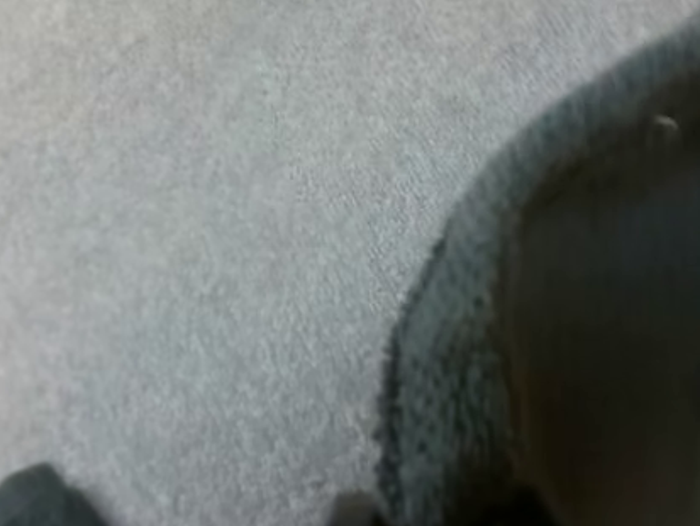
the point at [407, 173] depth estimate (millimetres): 357
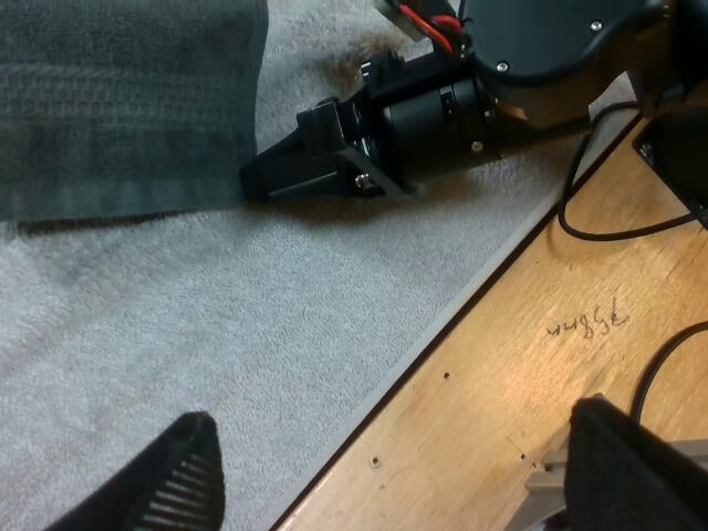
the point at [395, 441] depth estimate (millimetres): 376
